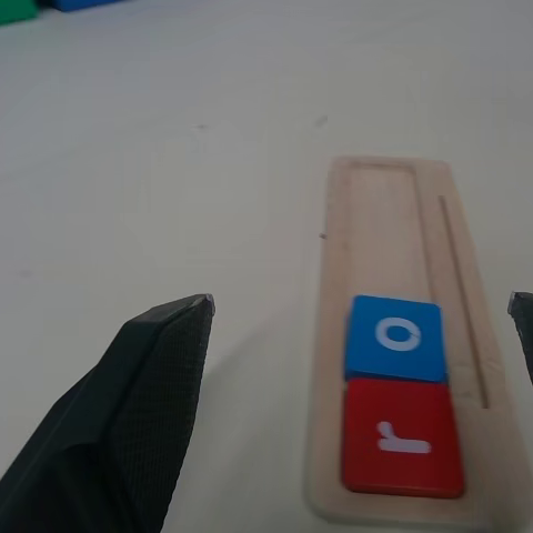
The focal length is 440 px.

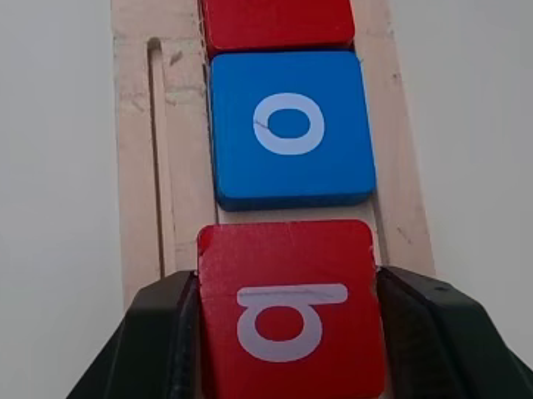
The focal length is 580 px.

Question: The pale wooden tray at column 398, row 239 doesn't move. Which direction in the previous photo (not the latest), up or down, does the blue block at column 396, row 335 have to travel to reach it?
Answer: up

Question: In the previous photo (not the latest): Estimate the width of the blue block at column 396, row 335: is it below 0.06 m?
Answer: Yes

